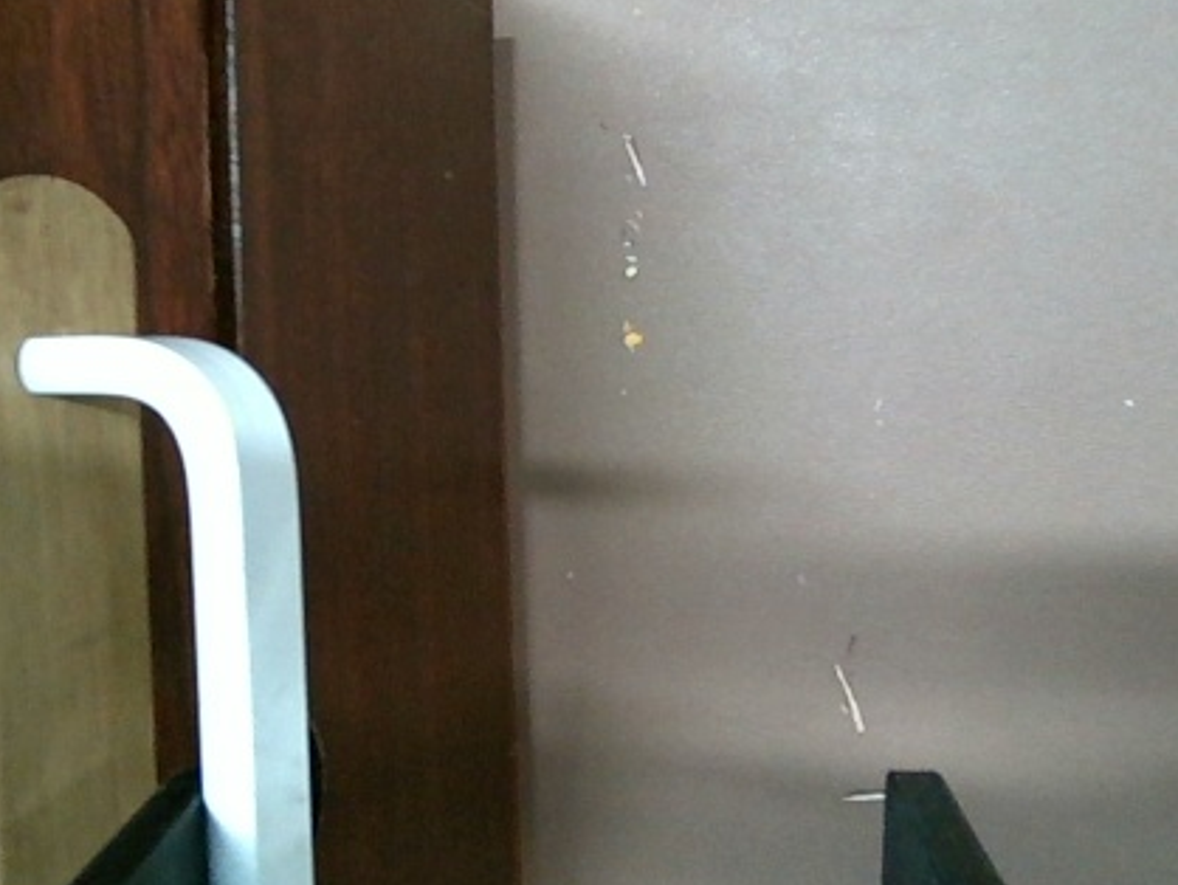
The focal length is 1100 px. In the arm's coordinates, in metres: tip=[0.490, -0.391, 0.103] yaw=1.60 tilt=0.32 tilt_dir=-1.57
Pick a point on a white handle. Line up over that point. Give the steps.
White handle: at (246, 658)
Going straight down, the gripper lands at: (737, 597)
Offset right in the picture ≈ -0.026 m
Offset up in the picture ≈ 0.032 m (measured parallel to the ground, though from here the point appears below the landing spot)
Picture right, in the arm's axes = (cos(yaw), sin(yaw)) = (cos(1.60), sin(1.60)) = (-0.029, 1.000)
Picture up, in the arm's axes = (-sin(yaw), cos(yaw)) = (-1.000, -0.029)
Move = offset right × picture right + offset up × picture up = -0.026 × (-0.029, 1.000) + 0.032 × (-1.000, -0.029) = (-0.031, -0.027) m
Target = tip + move = (0.490, -0.391) + (-0.031, -0.027) = (0.459, -0.418) m
Length of the move = √((-0.031)² + (-0.027)²) = 0.041 m
Lined up to begin with (within 0.02 m)? 0.041 ≥ 0.02, so no
